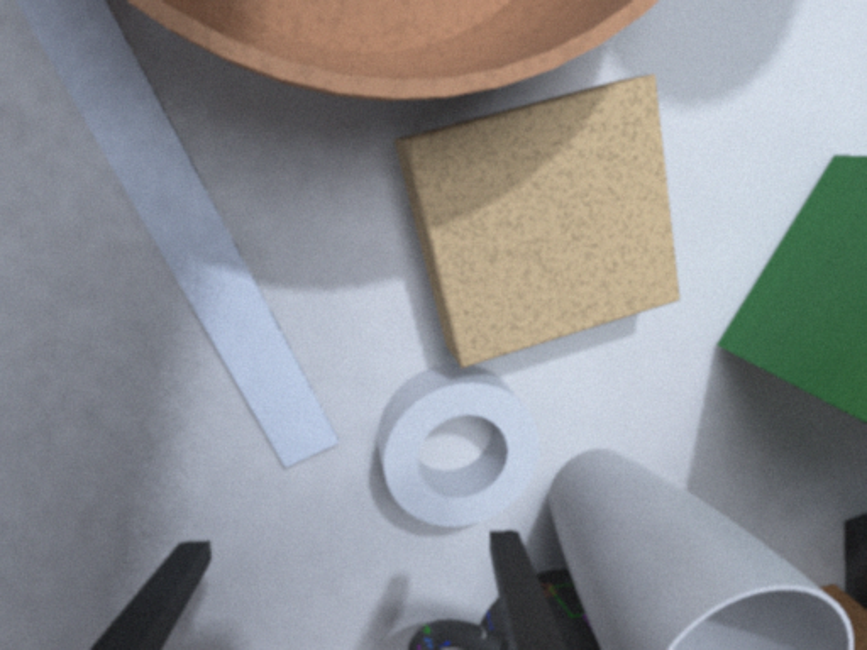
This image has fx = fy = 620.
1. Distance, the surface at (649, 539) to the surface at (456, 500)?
6.6 cm
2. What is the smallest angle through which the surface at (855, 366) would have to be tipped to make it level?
90 deg
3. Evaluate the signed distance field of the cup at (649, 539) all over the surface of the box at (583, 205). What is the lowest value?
5.6 cm
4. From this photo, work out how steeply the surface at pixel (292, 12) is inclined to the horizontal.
0 deg
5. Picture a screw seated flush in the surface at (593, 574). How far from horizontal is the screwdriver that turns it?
7 deg
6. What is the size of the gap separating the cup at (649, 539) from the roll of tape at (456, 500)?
1.7 cm
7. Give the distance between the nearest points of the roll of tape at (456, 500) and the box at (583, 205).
0.7 cm
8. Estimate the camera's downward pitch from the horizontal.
69 deg
